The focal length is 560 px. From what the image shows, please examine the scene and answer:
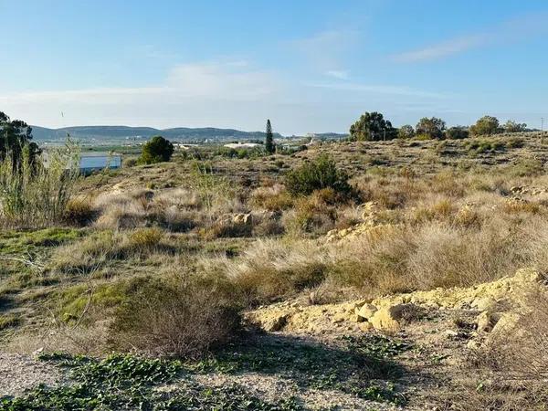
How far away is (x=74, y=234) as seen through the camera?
583 inches

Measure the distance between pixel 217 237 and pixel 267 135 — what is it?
52662mm

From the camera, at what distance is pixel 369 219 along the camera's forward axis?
14.2 meters

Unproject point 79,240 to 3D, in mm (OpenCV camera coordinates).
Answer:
(-4960, 894, 14164)

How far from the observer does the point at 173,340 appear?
199 inches

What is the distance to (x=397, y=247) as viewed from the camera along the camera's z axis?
9.10 meters

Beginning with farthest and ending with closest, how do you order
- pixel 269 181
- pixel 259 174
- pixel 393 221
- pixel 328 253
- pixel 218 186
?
pixel 259 174 > pixel 269 181 > pixel 218 186 > pixel 393 221 > pixel 328 253

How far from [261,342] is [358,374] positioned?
1316mm

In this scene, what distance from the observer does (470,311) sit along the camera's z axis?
6.08 metres

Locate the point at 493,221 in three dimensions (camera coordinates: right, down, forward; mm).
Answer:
(4326, 315, 10969)

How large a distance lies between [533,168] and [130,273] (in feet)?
82.1

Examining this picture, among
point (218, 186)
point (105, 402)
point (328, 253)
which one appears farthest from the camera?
point (218, 186)

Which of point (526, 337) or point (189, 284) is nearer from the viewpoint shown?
point (526, 337)

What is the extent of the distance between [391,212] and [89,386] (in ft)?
37.4

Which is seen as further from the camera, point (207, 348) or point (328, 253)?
point (328, 253)

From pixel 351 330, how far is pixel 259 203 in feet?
46.4

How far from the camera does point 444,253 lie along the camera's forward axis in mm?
8258

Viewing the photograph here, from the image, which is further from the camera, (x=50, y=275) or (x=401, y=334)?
(x=50, y=275)

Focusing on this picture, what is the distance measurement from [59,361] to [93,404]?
1.19m

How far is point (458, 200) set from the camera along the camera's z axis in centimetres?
1783

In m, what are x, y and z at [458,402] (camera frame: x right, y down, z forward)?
(1.25, 1.34, 3.78)

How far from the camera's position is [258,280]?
30.9 ft

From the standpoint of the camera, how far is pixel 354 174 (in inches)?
1206
